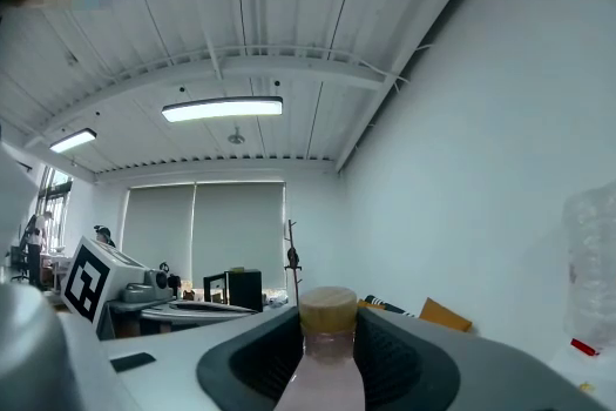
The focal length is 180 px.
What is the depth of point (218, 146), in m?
2.360
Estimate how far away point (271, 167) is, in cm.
292.4
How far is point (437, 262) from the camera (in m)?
1.115
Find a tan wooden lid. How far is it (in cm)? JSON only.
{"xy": [326, 305], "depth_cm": 8.8}
